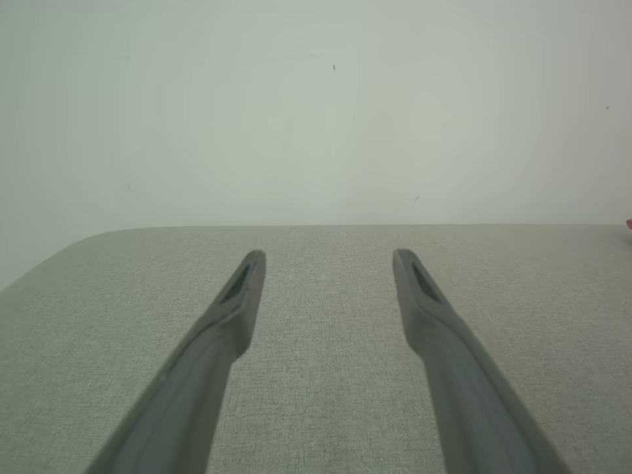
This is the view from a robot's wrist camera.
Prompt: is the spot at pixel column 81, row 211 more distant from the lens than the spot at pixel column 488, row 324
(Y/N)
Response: Y

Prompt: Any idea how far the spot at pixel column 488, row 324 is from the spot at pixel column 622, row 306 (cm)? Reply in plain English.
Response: Between the spot at pixel column 488, row 324 and the spot at pixel column 622, row 306, the distance is 16.4 centimeters.

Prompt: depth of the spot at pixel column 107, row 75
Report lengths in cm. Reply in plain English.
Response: The range from the camera to the spot at pixel column 107, row 75 is 59.1 centimeters.

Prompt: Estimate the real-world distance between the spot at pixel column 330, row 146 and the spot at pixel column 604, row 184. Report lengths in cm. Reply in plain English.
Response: Between the spot at pixel column 330, row 146 and the spot at pixel column 604, row 184, the distance is 62.4 centimeters.

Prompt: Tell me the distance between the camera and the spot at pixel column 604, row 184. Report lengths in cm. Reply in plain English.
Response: From the lens, the spot at pixel column 604, row 184 is about 68.1 centimeters away.

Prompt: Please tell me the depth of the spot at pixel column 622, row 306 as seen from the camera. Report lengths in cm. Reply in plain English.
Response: The spot at pixel column 622, row 306 sits 31.2 centimeters from the camera.

